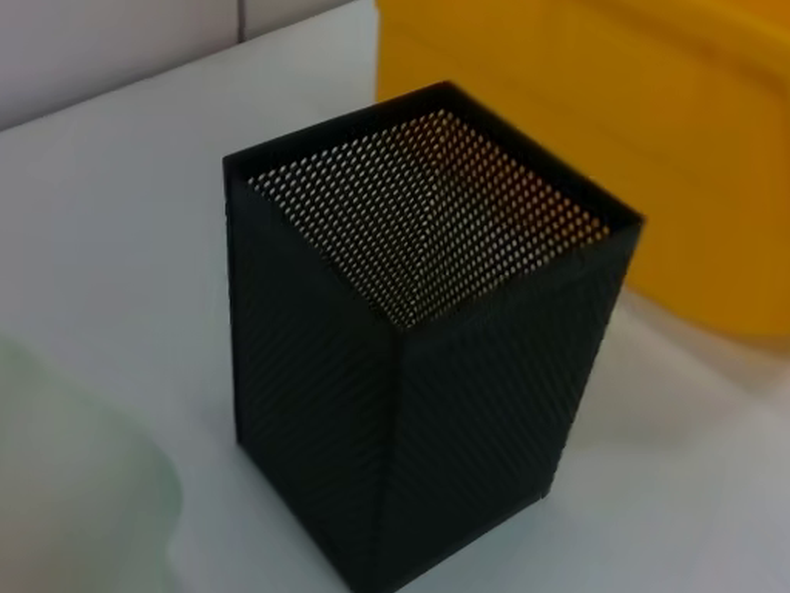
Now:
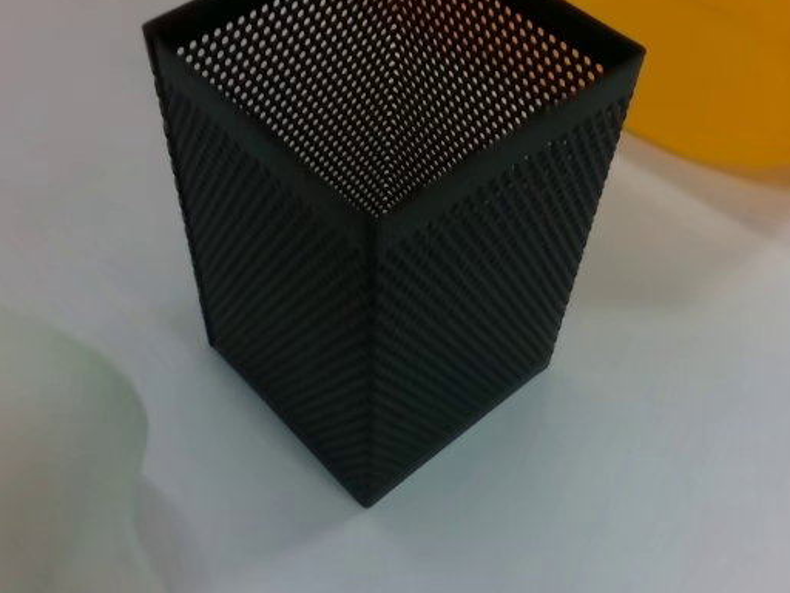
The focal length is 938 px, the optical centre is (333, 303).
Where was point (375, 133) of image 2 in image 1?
[407, 267]
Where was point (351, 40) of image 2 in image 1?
[393, 186]
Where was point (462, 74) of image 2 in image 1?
[487, 224]
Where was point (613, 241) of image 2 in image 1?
[615, 387]
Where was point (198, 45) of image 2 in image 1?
[265, 178]
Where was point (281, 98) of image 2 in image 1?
[329, 227]
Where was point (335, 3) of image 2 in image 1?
[383, 155]
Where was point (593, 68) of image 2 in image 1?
[600, 230]
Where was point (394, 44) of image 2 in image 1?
[430, 192]
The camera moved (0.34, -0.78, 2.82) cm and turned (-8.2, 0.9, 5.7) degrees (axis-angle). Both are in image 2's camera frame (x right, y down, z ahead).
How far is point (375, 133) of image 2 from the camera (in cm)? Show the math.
In image 1: (407, 267)
Lens distortion: small
With the camera's turn undone = (407, 267) rotated by (8.2, -0.9, -5.7) degrees = (383, 125)
Parallax in x = 383 - 375 = 8 px, too small to triangulate
Depth ≈ 25.9 cm
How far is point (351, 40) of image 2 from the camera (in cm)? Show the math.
In image 1: (393, 186)
Lens distortion: small
With the camera's turn undone = (393, 186) rotated by (8.2, -0.9, -5.7) degrees = (361, 42)
Parallax in x = 361 - 351 = 10 px
Pixels from centre = 361 - 333 = 28 px
Depth = (focal length × move right - pixels from centre × move ahead) / parallax = (938 × 0.34 - 28 × 2.82) / 10 = (318.92 - 78.96) / 10 = 239.96 / 10 = 24.0 cm
